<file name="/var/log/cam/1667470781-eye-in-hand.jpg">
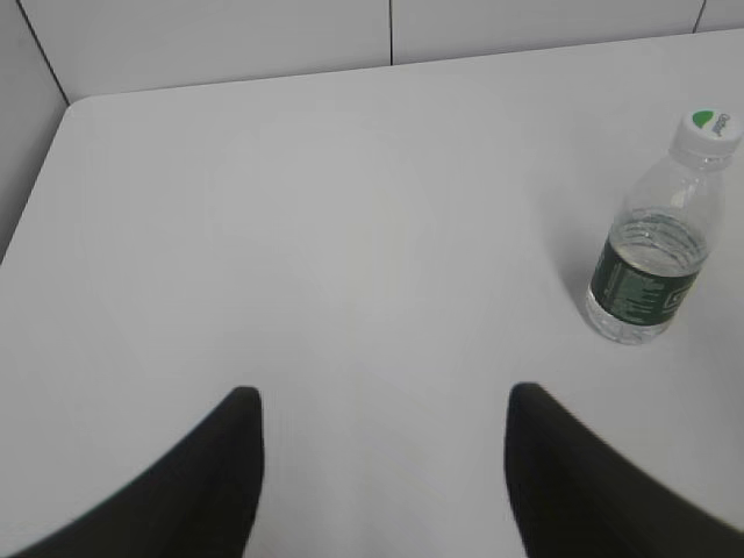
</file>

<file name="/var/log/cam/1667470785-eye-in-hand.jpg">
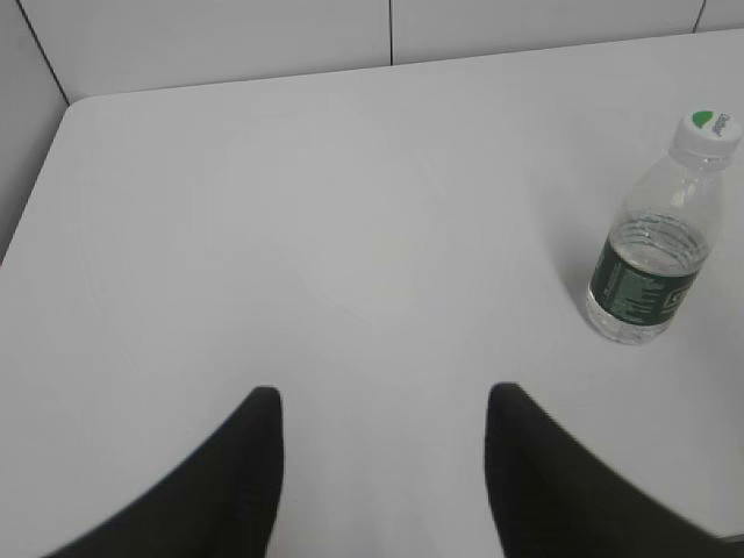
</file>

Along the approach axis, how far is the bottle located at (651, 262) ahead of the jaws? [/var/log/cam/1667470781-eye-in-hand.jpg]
0.232 m
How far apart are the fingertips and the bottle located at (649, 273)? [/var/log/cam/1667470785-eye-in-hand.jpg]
0.290 m
